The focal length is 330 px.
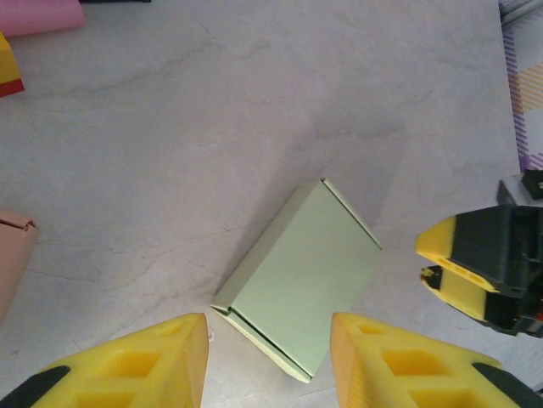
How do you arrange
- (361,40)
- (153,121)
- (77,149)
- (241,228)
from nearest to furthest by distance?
(77,149), (153,121), (241,228), (361,40)

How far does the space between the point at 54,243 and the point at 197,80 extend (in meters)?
0.182

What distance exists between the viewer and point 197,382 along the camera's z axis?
0.081m

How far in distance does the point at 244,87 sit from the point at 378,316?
11.50 inches

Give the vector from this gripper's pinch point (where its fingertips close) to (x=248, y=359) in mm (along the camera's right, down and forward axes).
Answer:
(-17, 104, 205)

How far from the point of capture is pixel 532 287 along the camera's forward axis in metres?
0.246

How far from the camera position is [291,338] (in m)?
0.274

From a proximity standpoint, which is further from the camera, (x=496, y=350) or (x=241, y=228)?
(x=496, y=350)

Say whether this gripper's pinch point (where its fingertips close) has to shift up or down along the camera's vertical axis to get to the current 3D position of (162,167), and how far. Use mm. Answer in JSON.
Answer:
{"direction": "up", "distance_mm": 67}

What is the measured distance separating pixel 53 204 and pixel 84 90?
92 millimetres

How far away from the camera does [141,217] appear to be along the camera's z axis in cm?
26.8

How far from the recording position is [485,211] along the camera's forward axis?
0.784ft

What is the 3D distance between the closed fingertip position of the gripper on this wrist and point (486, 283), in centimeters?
20.4

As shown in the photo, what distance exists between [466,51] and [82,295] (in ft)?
2.134

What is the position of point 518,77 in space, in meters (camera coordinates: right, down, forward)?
(0.517, -0.261, 0.677)

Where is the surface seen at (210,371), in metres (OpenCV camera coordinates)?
(-0.047, 0.141, 0.280)

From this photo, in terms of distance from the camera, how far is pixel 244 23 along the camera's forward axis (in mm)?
341

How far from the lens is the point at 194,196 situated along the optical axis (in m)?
0.292

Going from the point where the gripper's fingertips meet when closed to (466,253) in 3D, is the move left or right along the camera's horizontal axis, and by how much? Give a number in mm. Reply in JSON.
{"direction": "right", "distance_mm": 139}

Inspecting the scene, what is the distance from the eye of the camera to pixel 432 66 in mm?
498

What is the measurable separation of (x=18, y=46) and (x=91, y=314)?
0.667ft

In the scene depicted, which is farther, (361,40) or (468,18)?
(468,18)

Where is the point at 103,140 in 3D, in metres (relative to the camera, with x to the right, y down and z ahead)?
(-0.129, -0.051, 0.262)

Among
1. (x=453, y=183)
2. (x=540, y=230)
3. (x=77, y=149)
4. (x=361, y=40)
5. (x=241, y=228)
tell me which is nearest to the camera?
(x=540, y=230)

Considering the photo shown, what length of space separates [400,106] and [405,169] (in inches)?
3.43

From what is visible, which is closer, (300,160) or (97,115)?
(97,115)

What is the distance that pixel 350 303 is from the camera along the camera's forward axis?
1.017 feet
